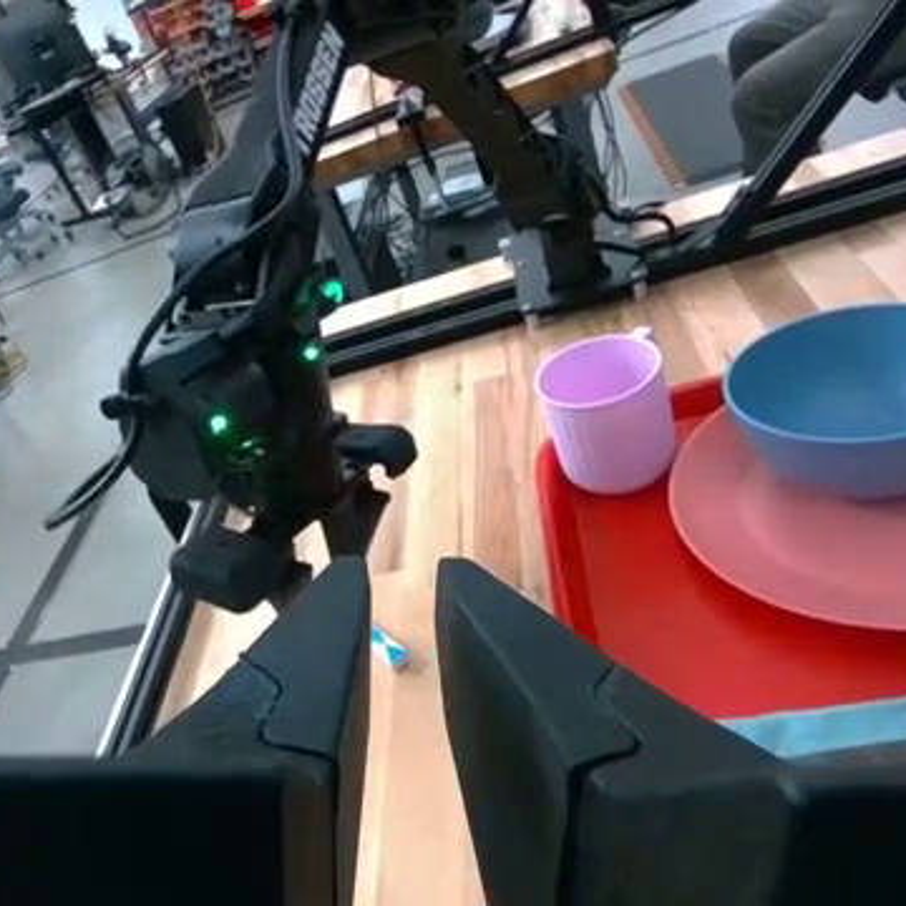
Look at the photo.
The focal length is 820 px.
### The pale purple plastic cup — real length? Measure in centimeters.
approx. 11.4cm

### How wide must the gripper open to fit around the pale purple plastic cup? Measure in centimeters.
approx. 8.0cm

